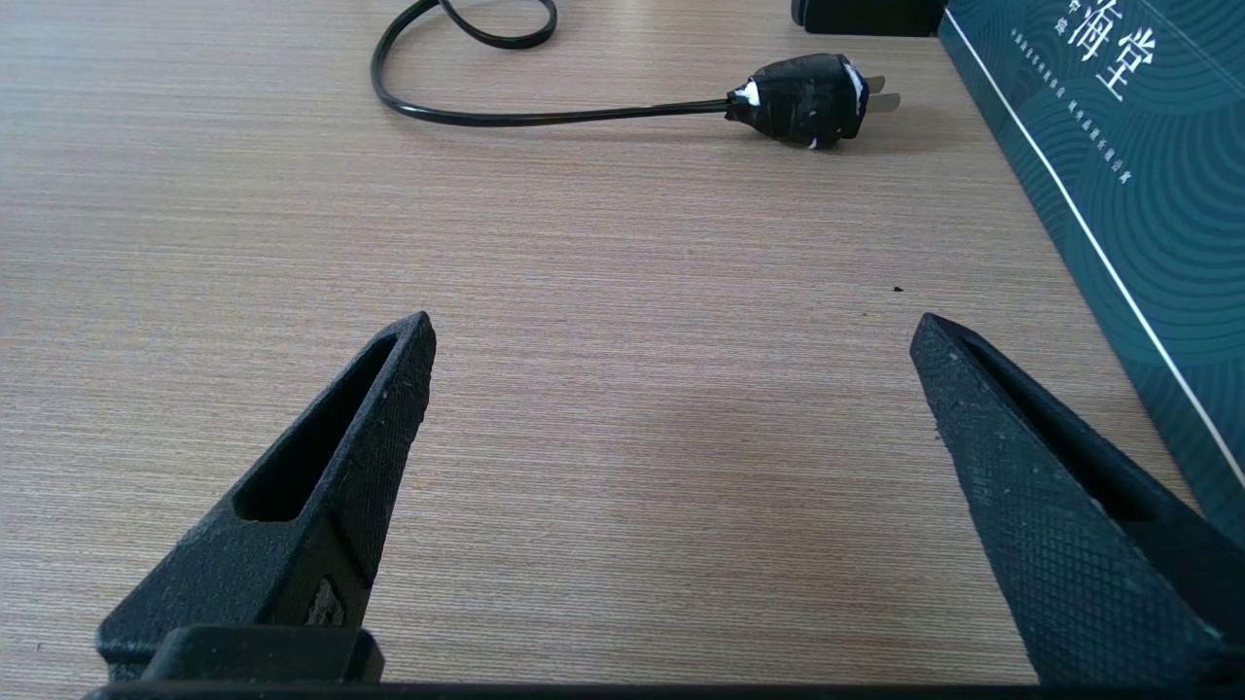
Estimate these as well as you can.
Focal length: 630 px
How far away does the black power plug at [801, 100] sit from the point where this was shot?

21.3 cm

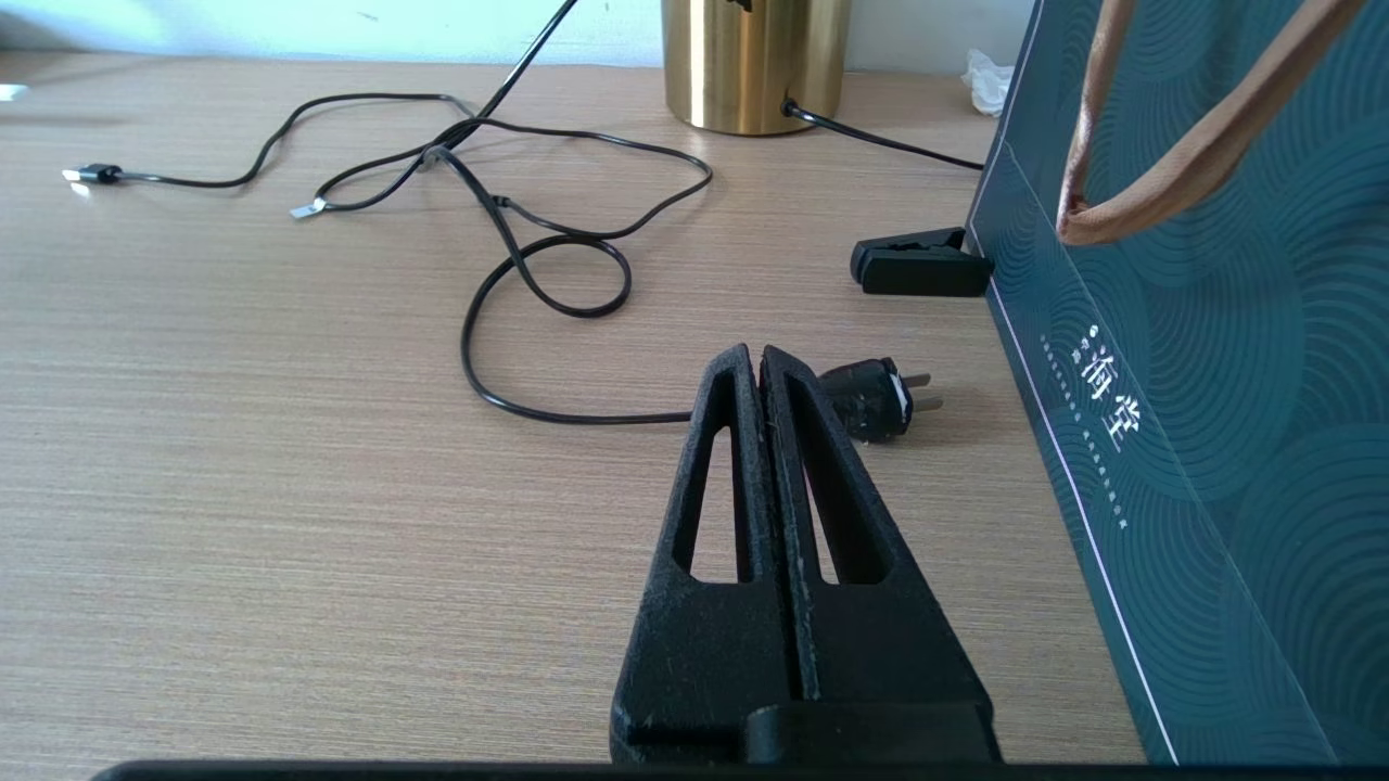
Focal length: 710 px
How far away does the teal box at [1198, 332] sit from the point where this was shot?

18.6 cm

